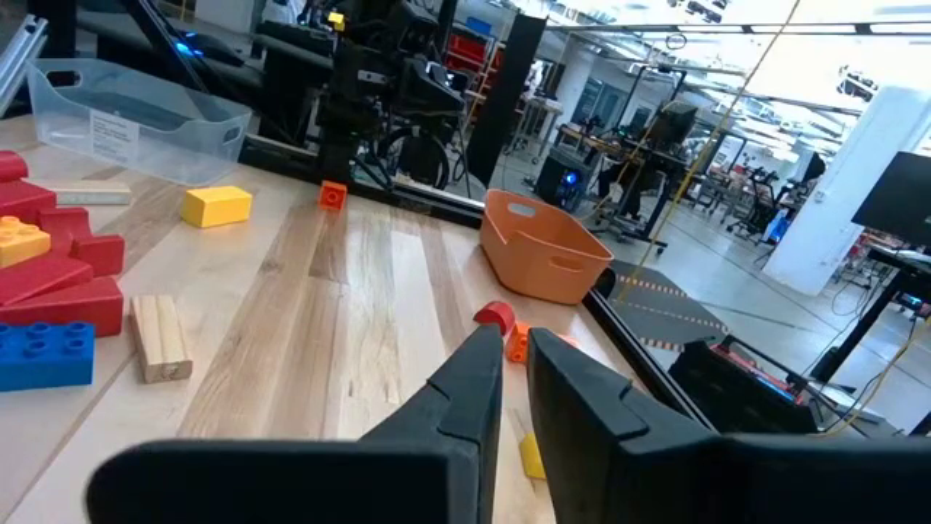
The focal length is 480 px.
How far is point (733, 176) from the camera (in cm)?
481.7
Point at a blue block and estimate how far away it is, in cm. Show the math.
Position in the image: (47, 351)
Edge pixels: (46, 324), (47, 387)
Size in pixels = √((47 − 46)² + (387 − 324)²) = 63 px
Real size ≈ 3.5 cm
Depth = focal length × real size / size in pixels = 480 × 3.5 / 63 = 26.7 cm
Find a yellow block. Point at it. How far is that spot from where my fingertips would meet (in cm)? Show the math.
Where the fingertips would meet: pixel (518, 346), depth ≈ 10.9 cm
Yellow block: pixel (214, 205), depth ≈ 47.1 cm
Ahead = object depth − fingertip depth = 47.1 − 10.9 = 36.2 cm
Right of the fingertips ≈ -26.8 cm
Down from the fingertips ≈ -7.8 cm
Distance = √(ahead² + right² + down²) = √(36.2² + (-26.8)² + (-7.8)²) = 45.7 cm
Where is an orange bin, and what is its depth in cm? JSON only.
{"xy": [547, 256], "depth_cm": 56.9}
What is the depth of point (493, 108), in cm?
344.9
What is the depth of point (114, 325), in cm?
30.2
